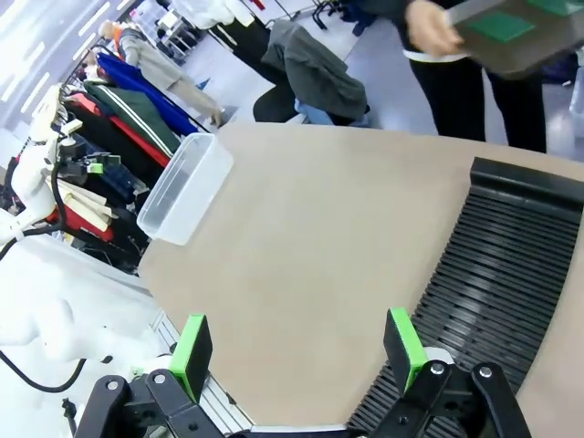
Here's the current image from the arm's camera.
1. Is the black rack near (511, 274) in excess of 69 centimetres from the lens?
nope
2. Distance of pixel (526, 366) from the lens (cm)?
28.9 centimetres
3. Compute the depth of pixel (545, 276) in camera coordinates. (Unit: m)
0.322 metres
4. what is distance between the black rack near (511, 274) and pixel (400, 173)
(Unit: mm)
273 millimetres
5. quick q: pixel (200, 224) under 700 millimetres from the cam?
nope
